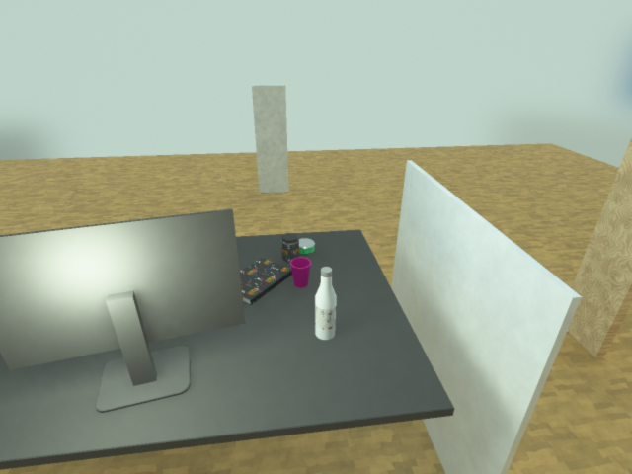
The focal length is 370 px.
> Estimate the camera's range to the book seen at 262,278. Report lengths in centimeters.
135.3 centimeters.
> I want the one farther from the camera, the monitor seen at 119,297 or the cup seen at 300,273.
The cup.
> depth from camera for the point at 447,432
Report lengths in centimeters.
138.6 centimeters.
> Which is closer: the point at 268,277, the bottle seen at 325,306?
The bottle seen at 325,306.
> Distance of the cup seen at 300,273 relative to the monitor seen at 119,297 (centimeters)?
60.7 centimeters.
